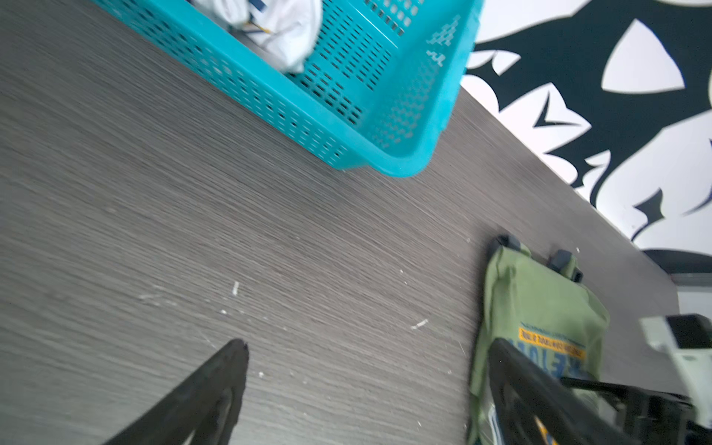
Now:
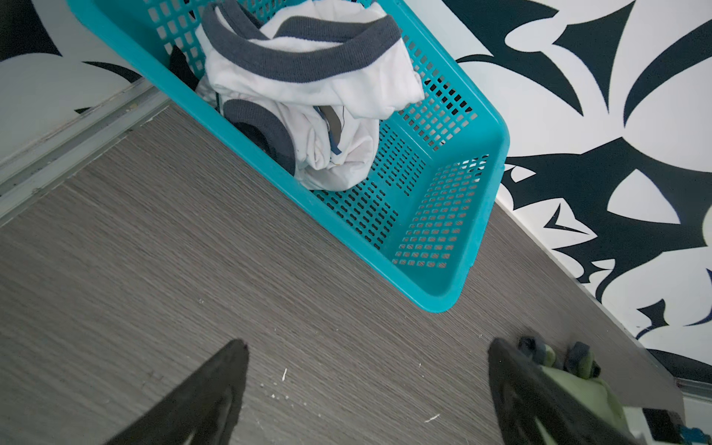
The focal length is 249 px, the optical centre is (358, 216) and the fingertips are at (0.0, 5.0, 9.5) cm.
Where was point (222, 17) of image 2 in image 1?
out of view
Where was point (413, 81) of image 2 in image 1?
out of view
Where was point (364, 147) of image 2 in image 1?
[299, 9]
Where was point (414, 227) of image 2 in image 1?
[381, 120]
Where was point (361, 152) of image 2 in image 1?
[296, 15]
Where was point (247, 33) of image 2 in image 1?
out of view
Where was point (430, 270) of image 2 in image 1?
[396, 145]
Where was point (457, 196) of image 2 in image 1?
[425, 69]
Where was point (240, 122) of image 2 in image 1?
out of view
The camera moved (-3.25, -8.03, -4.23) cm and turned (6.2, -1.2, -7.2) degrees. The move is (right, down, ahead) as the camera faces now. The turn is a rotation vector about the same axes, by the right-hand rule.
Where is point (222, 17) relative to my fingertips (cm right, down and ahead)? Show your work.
Match in image 1: out of view, so can't triangulate
Depth by eye: about 19.8 cm
Right of the camera: about -10.9 cm
Down from the camera: about -14.8 cm
From the fingertips = (right, down, depth) - fingertips = (-10.9, -14.8, 19.8) - (0.0, 5.0, 9.5) = (-10.9, -19.8, 10.3) cm
Between the fingers? no
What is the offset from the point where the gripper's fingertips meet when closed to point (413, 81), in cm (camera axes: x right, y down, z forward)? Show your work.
Match in image 1: out of view, so can't triangulate
Depth by eye: about 20.7 cm
Right of the camera: about 4.6 cm
Down from the camera: about -10.5 cm
From the fingertips = (right, down, depth) - fingertips = (4.6, -10.5, 20.7) - (0.0, 5.0, 9.5) = (4.6, -15.5, 11.2) cm
Between the fingers? no
